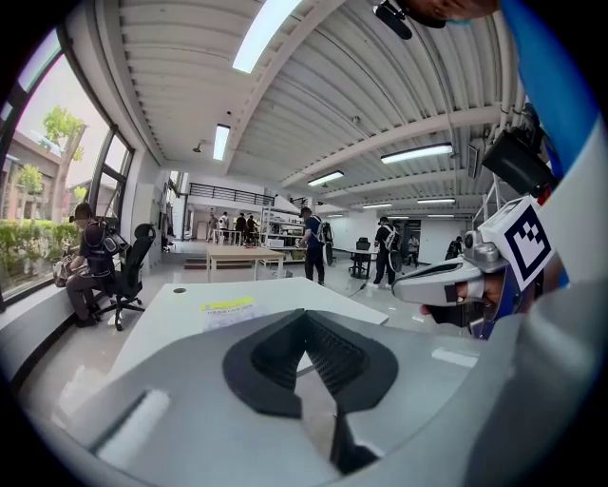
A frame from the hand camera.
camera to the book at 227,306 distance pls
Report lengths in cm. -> 43.2 cm
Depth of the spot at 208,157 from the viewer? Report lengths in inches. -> 119.1 in
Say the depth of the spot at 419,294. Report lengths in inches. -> 5.1 in
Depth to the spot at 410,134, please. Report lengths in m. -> 1.568 m
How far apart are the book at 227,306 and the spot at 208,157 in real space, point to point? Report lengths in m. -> 4.179 m
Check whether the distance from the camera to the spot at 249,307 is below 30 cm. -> no
